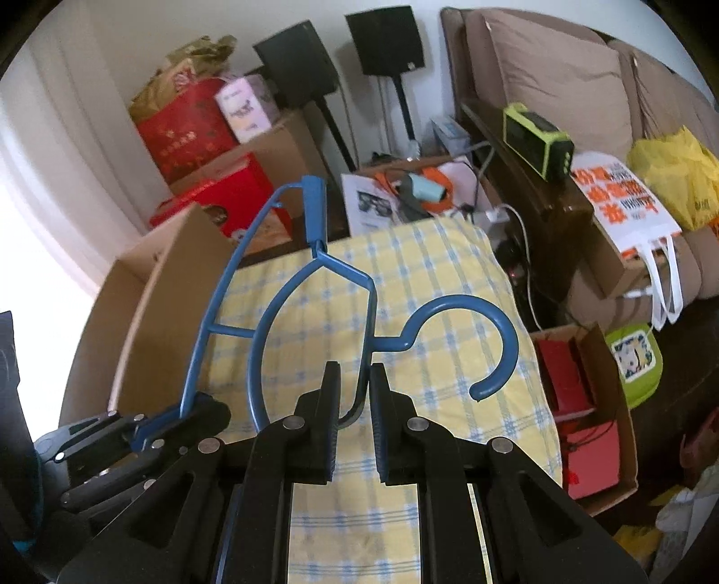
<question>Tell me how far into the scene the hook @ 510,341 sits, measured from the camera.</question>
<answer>11.2cm</answer>
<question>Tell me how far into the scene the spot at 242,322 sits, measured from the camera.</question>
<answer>32.6cm</answer>
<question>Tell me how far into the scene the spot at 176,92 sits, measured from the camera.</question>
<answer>41.6cm</answer>
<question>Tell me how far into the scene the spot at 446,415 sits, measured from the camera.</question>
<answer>19.9cm</answer>
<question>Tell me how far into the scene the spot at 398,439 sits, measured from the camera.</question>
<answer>7.4cm</answer>
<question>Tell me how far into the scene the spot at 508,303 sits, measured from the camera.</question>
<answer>24.6cm</answer>
